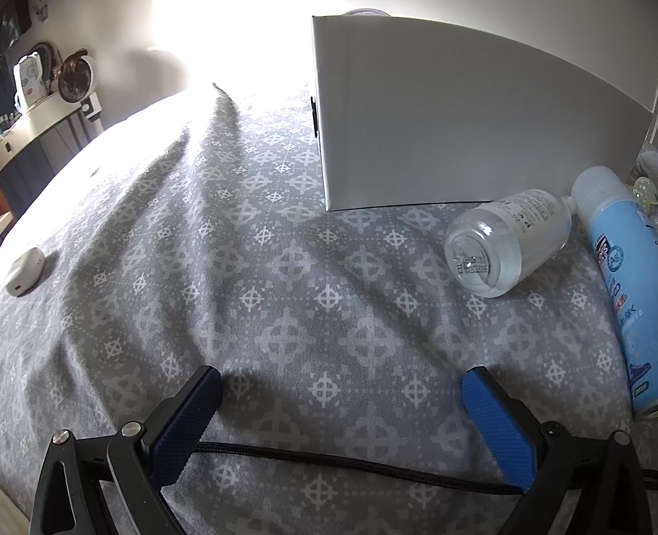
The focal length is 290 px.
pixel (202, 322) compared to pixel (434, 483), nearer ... Pixel (434, 483)
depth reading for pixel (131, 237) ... 16cm
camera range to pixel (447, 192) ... 16cm
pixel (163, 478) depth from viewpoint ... 5cm
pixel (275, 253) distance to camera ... 14cm
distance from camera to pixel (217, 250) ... 15cm
